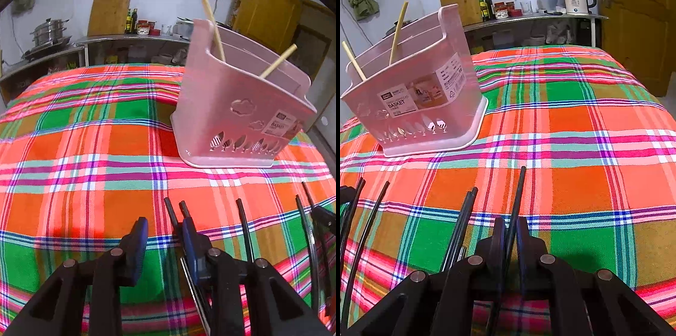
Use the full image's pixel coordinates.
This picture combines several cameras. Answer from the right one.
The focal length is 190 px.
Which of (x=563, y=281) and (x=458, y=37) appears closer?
(x=563, y=281)

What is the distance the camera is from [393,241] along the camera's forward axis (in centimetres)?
13.4

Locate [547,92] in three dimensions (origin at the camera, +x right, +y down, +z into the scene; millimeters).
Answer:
(49, -94, 213)

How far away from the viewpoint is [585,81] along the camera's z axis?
0.213 metres

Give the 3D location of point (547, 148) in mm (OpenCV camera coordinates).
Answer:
(35, -17, 161)

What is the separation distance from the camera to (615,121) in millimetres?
163

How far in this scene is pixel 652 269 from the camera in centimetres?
7.8

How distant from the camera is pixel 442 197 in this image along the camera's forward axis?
154mm

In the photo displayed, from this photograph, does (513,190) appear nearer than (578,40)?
Yes

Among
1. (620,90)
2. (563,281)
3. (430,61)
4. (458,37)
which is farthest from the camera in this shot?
(620,90)

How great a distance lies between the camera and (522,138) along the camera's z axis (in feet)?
0.582

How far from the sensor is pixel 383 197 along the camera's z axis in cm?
16.9

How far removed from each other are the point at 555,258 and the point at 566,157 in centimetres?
9.5

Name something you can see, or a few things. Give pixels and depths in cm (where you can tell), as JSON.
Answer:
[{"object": "plaid tablecloth", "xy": [585, 168], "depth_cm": 13.9}, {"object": "single black chopstick", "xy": [518, 191], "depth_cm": 14.1}, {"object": "pink basket", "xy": [420, 95], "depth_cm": 14.3}, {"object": "yellow door", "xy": [641, 26]}]

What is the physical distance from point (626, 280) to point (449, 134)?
0.197 metres

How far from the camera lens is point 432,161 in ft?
0.609

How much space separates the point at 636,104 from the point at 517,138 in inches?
5.91

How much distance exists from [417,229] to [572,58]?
34.3 cm
